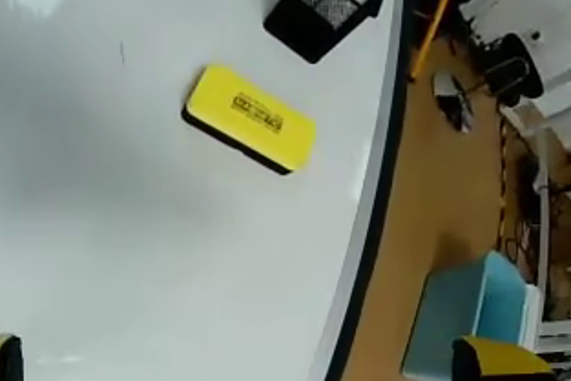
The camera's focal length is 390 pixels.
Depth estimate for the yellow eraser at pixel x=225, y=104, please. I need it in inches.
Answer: 11.9
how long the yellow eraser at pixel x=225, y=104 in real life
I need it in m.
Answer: 0.112
